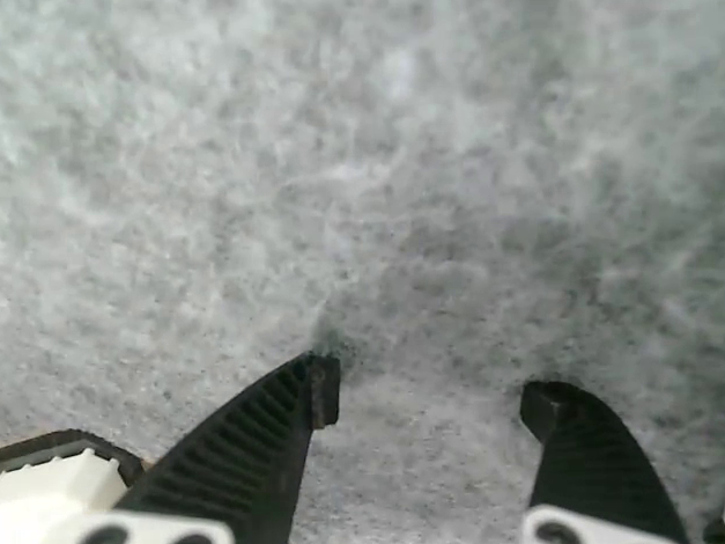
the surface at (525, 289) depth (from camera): 92 mm.
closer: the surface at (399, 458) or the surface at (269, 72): The surface at (269, 72).
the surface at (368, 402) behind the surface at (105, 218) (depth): 21 mm.
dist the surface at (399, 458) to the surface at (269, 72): 99 mm.
